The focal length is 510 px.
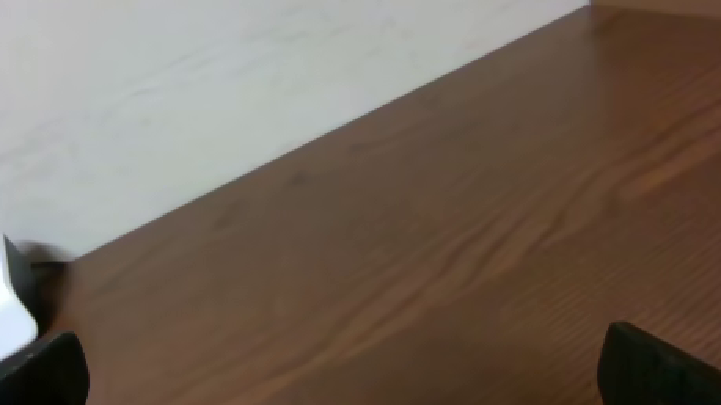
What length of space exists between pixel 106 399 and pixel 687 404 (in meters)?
0.395

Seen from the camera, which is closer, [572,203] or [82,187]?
[572,203]

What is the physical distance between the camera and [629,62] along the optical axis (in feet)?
1.705

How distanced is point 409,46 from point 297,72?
0.143 m

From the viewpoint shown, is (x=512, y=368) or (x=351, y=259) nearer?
(x=512, y=368)

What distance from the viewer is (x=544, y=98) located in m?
0.518

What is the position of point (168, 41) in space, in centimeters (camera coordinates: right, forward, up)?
(-20.4, 52.8, 17.2)

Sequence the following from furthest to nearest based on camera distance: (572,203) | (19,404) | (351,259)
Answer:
(351,259) > (572,203) > (19,404)

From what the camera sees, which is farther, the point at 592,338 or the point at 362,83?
the point at 362,83

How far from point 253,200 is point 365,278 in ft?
0.710

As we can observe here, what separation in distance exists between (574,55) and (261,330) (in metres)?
0.450

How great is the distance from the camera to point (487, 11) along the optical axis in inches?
25.18

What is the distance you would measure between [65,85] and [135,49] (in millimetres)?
82

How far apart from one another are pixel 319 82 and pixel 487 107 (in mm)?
197

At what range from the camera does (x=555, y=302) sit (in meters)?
0.308

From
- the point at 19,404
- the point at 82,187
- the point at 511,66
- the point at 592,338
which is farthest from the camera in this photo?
the point at 511,66

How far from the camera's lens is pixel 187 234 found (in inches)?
21.30

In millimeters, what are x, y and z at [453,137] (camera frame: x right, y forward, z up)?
(92, 516, 66)

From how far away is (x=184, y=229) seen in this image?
1.808 feet

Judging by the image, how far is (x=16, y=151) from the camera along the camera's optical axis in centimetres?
52.1

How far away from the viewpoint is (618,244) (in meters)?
0.329

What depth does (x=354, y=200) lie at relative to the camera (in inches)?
19.04

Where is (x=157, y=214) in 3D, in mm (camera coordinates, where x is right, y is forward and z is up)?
(-244, 601, -14)
